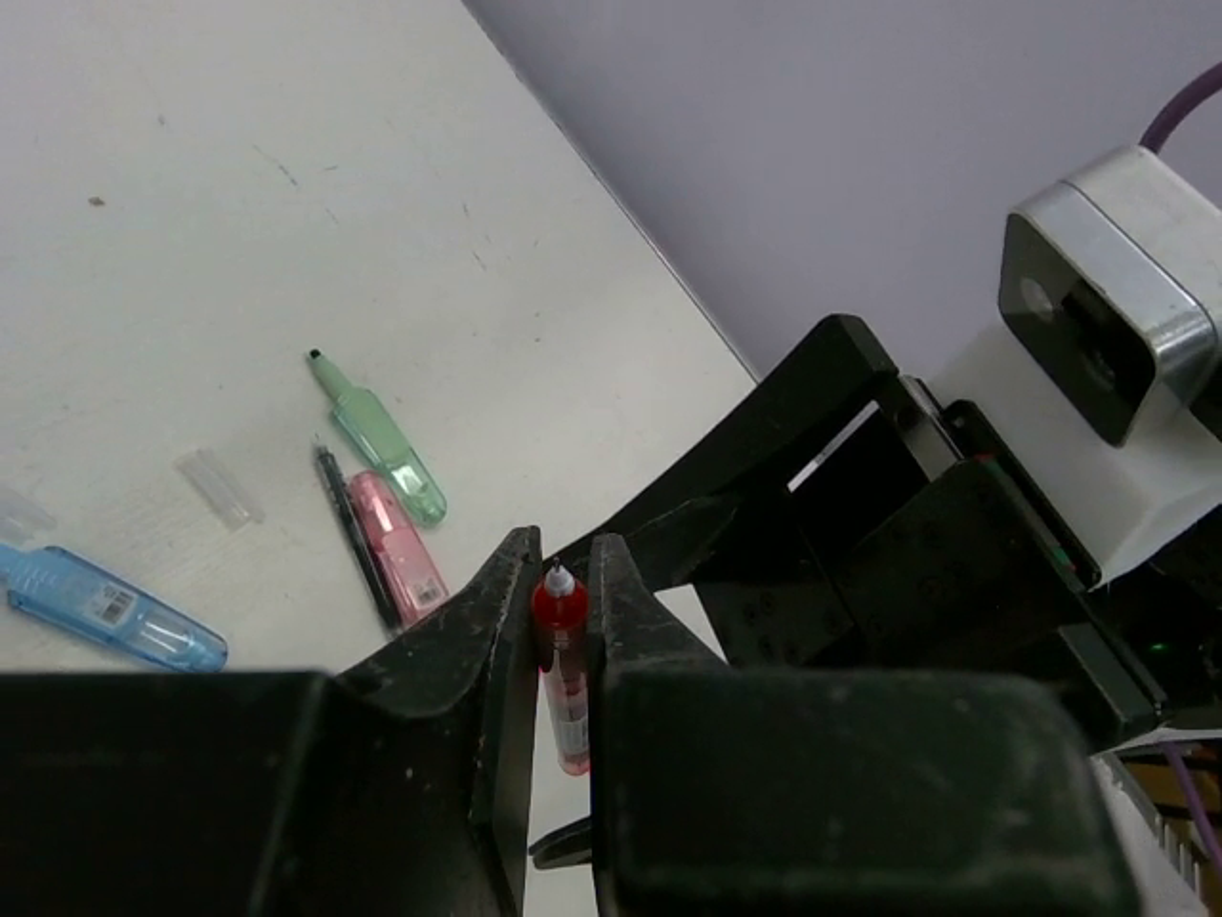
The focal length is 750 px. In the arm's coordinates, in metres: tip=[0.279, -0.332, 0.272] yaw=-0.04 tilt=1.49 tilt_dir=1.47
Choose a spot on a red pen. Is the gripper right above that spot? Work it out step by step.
Red pen: pixel (417, 587)
Going straight down, the gripper lands at: (235, 763)
Gap right in the image ≈ 0.062 m
Gap up in the image ≈ 0.093 m
Image right, in the arm's axes = (cos(yaw), sin(yaw)) = (cos(-0.04), sin(-0.04)) = (0.999, -0.040)
Image up, in the arm's axes = (-sin(yaw), cos(yaw)) = (0.040, 0.999)
Move = gap right * image right + gap up * image up = 0.062 * (0.999, -0.040) + 0.093 * (0.040, 0.999) = (0.066, 0.090) m
Target = tip + move = (0.279, -0.332) + (0.066, 0.090) = (0.345, -0.242) m
Length of the move = sqrt(0.066^2 + 0.090^2) = 0.112 m
Lined up (within 0.02 m)? 0.112 >= 0.02, so no
